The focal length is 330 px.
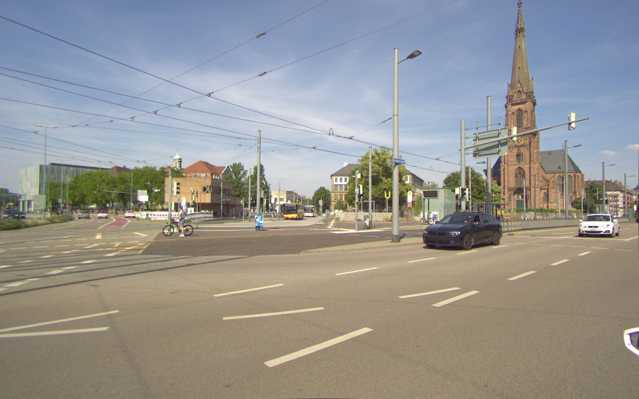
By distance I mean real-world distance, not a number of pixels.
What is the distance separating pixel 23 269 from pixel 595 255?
643 inches

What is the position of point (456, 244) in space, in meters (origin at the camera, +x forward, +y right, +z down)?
(13.98, 5.75, 1.75)

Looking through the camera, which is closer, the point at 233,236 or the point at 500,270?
the point at 500,270

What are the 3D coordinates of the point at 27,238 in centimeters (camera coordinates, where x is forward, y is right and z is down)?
(1621, -1456, 176)

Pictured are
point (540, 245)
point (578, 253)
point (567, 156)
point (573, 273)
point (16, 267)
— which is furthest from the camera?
point (567, 156)

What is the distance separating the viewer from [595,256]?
1013cm

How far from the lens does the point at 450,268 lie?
8.11 meters

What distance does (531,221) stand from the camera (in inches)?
1096

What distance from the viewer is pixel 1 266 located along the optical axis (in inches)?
346

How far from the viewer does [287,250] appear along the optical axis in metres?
12.1

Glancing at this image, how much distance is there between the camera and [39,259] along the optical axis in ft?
32.3

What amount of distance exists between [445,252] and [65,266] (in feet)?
37.6

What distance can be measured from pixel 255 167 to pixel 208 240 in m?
10.8

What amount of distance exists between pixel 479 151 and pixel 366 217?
41.7ft

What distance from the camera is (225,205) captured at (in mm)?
75755

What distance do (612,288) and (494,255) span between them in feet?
14.2

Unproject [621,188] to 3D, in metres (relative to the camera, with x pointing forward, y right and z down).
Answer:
(61.66, 56.37, -2.42)

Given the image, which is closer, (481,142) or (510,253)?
(510,253)

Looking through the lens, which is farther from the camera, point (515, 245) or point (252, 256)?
point (515, 245)

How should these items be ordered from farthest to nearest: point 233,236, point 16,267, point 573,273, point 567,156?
point 567,156 → point 233,236 → point 16,267 → point 573,273

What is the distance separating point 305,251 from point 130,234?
40.3 feet

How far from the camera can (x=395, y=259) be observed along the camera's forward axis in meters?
9.83

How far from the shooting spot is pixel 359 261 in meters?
9.42
